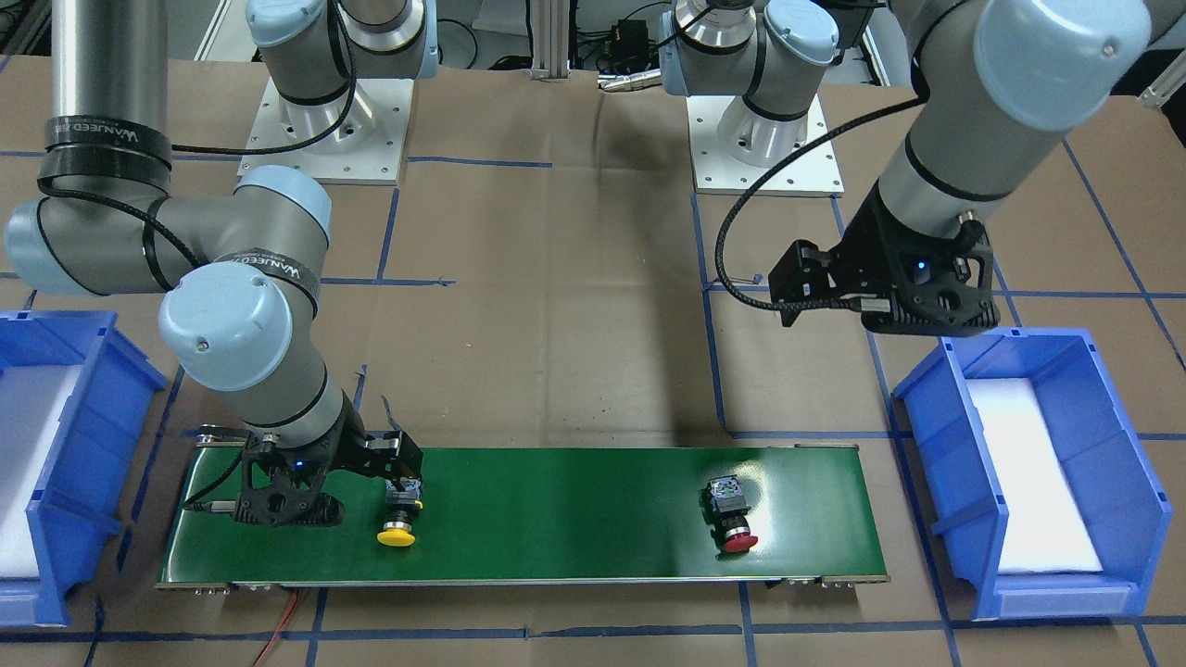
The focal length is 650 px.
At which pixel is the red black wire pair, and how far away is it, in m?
(296, 594), 0.733 m
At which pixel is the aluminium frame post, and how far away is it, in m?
(550, 19), 1.090 m
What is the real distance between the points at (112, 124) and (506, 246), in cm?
56.5
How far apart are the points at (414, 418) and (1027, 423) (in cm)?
81.7
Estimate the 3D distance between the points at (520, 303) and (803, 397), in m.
0.43
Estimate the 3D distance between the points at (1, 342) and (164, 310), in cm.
56.8
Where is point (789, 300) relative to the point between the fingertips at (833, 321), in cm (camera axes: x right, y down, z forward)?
-5.4, -1.7, -4.4
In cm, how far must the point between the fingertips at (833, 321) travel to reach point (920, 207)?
19.8
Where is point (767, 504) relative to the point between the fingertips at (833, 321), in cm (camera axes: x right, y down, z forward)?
-2.1, 20.9, 15.0
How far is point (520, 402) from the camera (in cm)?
87.5
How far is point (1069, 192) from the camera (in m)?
1.13
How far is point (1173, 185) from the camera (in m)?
1.15
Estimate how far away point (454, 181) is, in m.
1.06
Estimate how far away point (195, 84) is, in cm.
115.3
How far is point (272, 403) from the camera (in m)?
0.46
